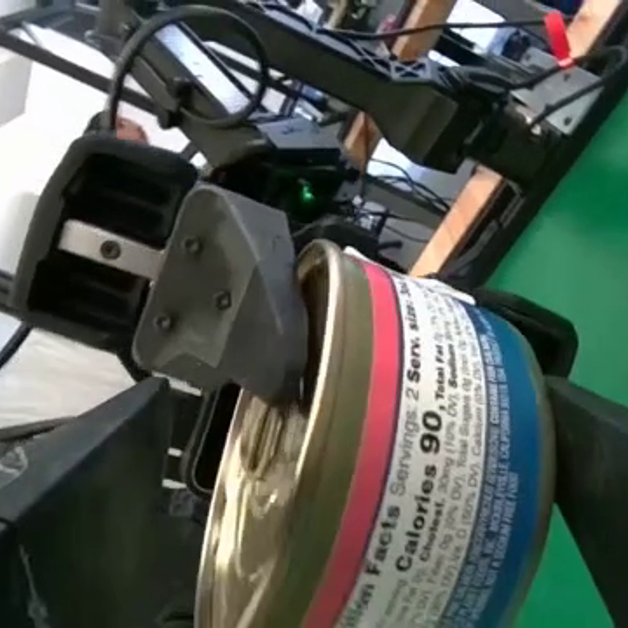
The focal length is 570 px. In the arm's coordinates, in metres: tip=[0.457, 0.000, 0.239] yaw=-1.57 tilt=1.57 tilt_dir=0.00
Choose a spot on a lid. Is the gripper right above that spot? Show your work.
Lid: pixel (279, 428)
Going straight down, the gripper lands at: (363, 408)
Offset right in the image ≈ -0.011 m
Offset up in the image ≈ 0.000 m
Image right, in the arm's axes = (cos(yaw), sin(yaw)) = (cos(-1.57), sin(-1.57)) = (0.001, -1.000)
Image up, in the arm's axes = (-sin(yaw), cos(yaw)) = (1.000, 0.001)
Move = offset right × image right + offset up × image up = -0.011 × (0.001, -1.000) + 0.000 × (1.000, 0.001) = (0.000, 0.011) m
Target = tip + move = (0.457, 0.000) + (0.000, 0.011) = (0.457, 0.011) m
Length of the move = √(0.000² + 0.011²) = 0.011 m
Lined up (within 0.02 m)? 0.011 < 0.02, so yes
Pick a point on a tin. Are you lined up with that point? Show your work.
Tin: pixel (435, 456)
Going straight down, the gripper lands at: (363, 408)
Offset right in the image ≈ 0.008 m
Offset up in the image ≈ -0.023 m
Image right, in the arm's axes = (cos(yaw), sin(yaw)) = (cos(-1.57), sin(-1.57)) = (0.001, -1.000)
Image up, in the arm's axes = (-sin(yaw), cos(yaw)) = (1.000, 0.001)
Move = offset right × image right + offset up × image up = 0.008 × (0.001, -1.000) + (-0.023) × (1.000, 0.001) = (-0.023, -0.008) m
Target = tip + move = (0.457, 0.000) + (-0.023, -0.008) = (0.434, -0.008) m
Length of the move = √((-0.023)² + (-0.008)²) = 0.024 m
Lined up (within 0.02 m)? 0.024 ≥ 0.02, so no
